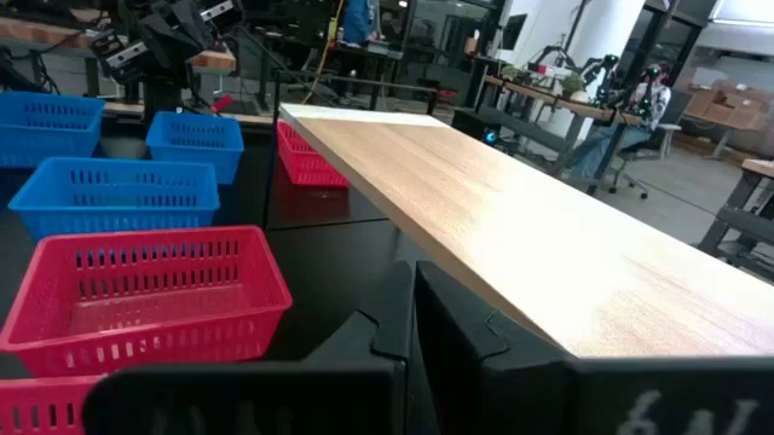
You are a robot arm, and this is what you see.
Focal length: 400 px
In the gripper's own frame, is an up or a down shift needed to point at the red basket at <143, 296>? down
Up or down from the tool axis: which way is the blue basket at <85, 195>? down
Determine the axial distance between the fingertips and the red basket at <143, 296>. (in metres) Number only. 0.185
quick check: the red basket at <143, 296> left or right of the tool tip left
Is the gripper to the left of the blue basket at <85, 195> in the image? No.
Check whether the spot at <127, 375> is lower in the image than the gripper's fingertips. Yes.
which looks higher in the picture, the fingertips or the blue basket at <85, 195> The blue basket at <85, 195>.
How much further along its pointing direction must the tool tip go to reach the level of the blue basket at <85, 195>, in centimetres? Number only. 29.1
